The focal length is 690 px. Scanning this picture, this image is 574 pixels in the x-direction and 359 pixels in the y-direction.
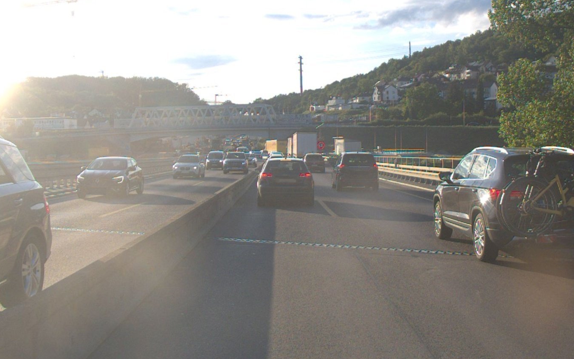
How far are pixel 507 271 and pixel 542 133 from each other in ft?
117

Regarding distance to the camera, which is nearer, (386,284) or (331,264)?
(386,284)

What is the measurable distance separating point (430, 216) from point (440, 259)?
23.1 ft

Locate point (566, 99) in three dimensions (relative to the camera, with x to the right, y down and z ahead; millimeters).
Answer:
(17875, -4866, 43332)

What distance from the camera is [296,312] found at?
22.4 ft

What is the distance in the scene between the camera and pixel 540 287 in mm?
7948

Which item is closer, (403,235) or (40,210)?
(40,210)

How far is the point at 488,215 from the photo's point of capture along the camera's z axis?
31.4 feet

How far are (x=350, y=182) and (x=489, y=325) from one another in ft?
72.8

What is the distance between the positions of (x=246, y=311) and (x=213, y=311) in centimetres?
33

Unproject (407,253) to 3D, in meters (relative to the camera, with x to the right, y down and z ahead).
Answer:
(1.87, 1.10, 10.66)

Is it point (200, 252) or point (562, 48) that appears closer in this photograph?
point (200, 252)

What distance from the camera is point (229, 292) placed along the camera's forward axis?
784 cm

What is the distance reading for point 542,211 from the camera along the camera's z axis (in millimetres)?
8188

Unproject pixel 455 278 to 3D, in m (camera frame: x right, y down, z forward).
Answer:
(2.11, 1.18, 8.58)

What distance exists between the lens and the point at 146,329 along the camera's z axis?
602 centimetres

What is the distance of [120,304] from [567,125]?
3820 centimetres

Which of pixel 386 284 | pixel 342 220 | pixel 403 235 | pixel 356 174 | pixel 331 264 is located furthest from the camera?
pixel 356 174

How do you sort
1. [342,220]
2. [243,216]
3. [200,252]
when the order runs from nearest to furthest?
[200,252]
[342,220]
[243,216]

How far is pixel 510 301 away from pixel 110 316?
4161 millimetres

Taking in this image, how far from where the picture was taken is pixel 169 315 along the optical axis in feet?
22.4

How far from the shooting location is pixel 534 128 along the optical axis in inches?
1631

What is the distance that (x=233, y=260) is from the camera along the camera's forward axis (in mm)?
10179
